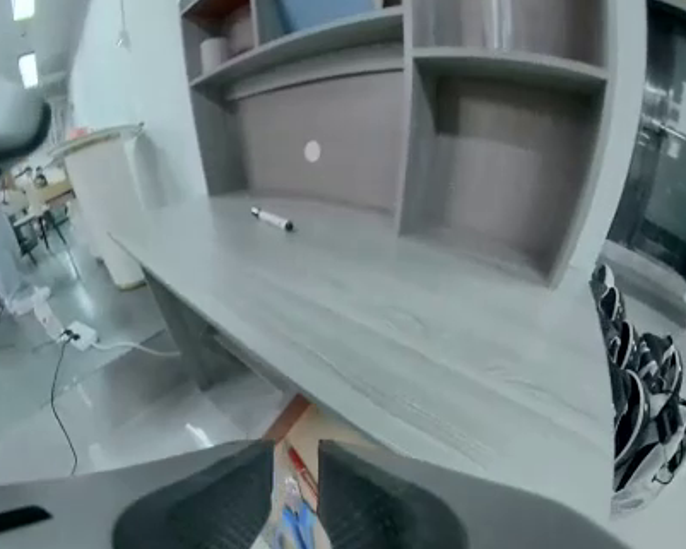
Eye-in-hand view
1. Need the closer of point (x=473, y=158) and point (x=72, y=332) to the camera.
point (x=473, y=158)
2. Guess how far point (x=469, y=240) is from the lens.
~44.4 centimetres
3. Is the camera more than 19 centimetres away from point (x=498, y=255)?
yep
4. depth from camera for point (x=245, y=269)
~33.1 centimetres
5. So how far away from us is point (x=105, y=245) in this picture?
~94.5 centimetres
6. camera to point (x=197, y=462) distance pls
~6.4 centimetres
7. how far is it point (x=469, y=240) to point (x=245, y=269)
~37.4 centimetres
